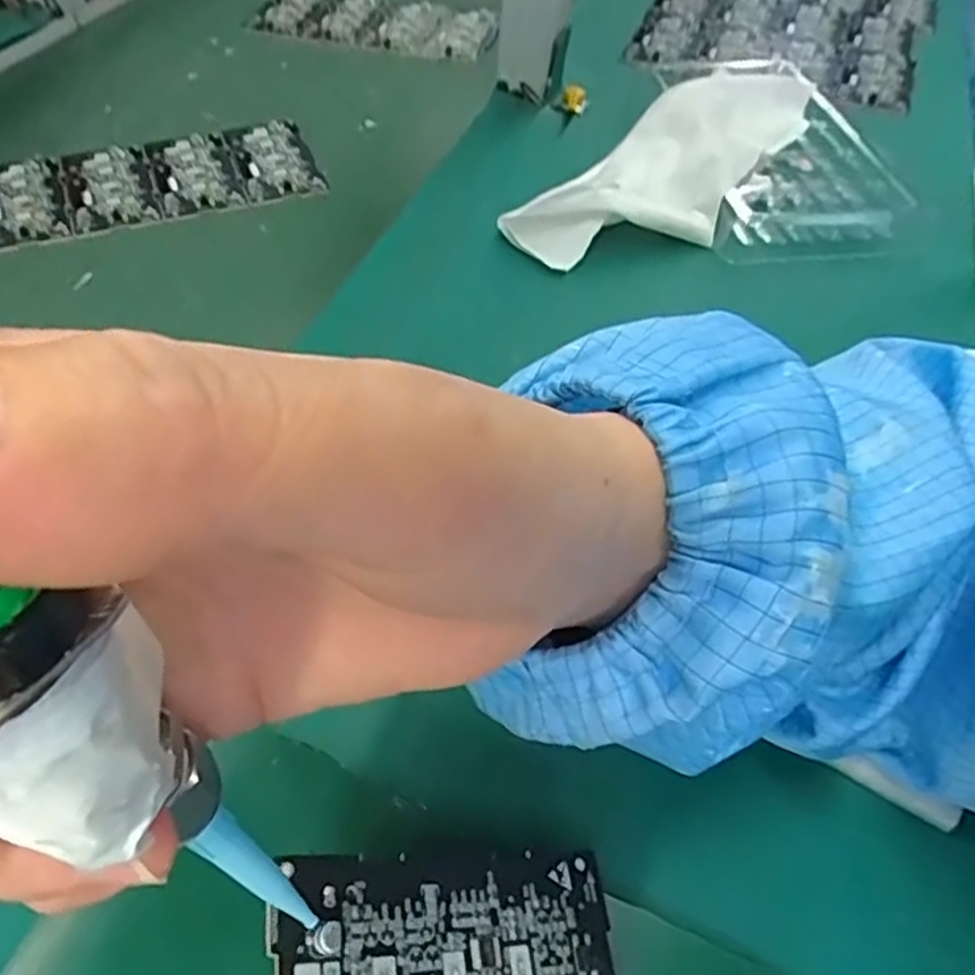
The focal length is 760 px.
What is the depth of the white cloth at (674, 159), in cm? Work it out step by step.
Edge pixels: (554, 270), (805, 79)
True size ≈ 20.4 cm
Apparent size = √((805 - 554)² + (270 - 79)²) = 315 px
Distance = focal length × true size / apparent size = 760 × 20.4 / 315 = 49.2 cm
